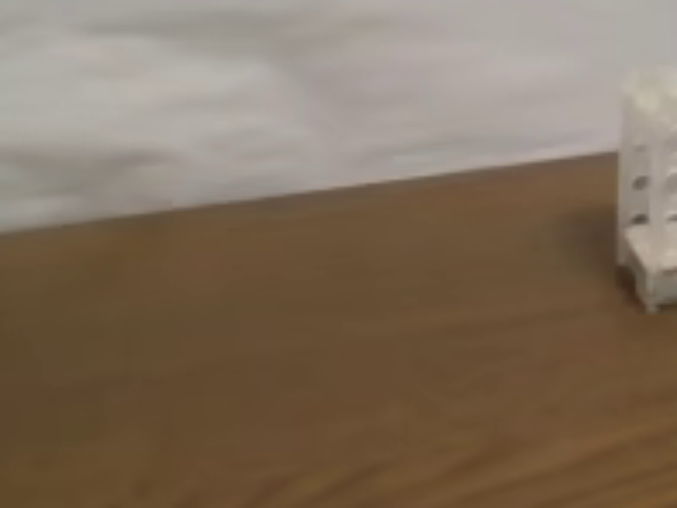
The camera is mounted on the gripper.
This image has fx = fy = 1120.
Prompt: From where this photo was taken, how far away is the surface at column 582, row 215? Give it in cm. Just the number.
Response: 58.5

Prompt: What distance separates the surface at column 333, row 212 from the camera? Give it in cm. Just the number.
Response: 61.8

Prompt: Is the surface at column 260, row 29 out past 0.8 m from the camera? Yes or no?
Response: no

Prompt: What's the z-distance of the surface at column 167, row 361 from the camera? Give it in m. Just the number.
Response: 0.494

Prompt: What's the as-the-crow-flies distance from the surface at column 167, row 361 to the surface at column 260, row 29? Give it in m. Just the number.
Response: 0.202

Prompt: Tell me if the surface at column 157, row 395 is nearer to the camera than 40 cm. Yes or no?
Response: no

